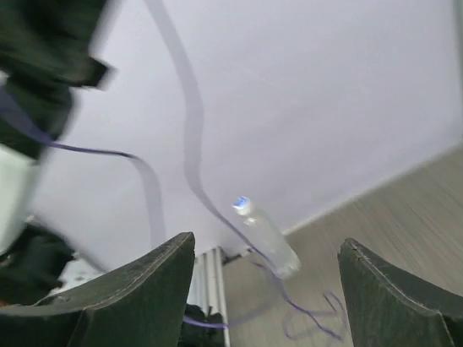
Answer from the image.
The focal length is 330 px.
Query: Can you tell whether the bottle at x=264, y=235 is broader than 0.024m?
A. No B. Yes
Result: B. Yes
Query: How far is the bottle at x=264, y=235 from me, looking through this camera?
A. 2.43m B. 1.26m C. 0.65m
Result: C. 0.65m
